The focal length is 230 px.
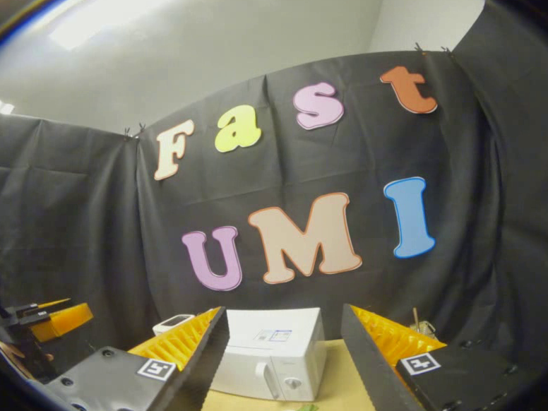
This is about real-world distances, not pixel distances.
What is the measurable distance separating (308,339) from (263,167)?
665mm

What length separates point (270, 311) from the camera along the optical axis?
0.67 m

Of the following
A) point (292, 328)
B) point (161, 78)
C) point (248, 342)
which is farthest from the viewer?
point (161, 78)

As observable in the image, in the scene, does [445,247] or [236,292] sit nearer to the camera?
[445,247]

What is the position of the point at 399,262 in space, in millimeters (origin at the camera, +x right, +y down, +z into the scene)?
(426, 216, 664)

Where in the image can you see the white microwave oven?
(270, 361)

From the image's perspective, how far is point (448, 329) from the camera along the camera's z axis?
1.867 ft

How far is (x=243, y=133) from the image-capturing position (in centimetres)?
88.3

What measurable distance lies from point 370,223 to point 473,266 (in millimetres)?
483

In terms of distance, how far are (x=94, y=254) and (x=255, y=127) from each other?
37.49 inches

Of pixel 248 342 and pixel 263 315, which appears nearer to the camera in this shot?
pixel 248 342

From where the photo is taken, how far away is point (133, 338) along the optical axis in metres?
0.76

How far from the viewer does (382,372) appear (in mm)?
58

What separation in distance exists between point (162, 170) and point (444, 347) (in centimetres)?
116.8

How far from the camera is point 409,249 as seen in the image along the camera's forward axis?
2.153ft

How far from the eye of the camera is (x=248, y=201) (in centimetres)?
84.1

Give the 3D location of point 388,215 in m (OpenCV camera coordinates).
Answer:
(0.383, 0.033, 0.688)

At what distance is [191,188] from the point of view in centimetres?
93.8
